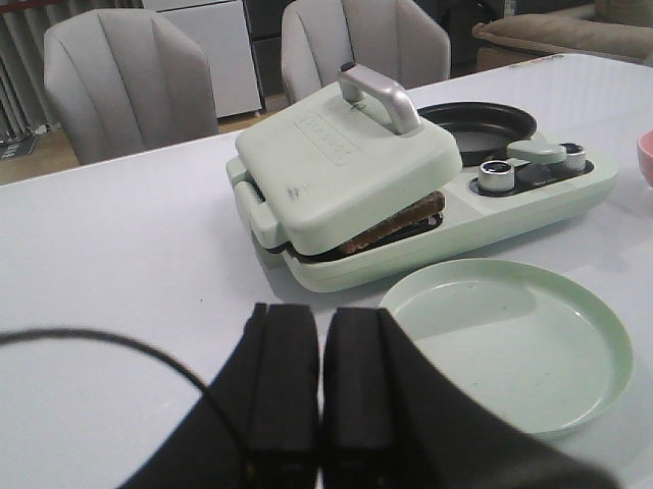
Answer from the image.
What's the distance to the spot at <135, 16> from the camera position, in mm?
1579
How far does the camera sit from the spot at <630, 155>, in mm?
648
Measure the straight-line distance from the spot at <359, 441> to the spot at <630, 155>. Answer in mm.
698
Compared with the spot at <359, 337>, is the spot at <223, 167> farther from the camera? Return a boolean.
true
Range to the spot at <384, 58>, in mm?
1414
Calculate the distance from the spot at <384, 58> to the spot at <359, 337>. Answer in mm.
1408
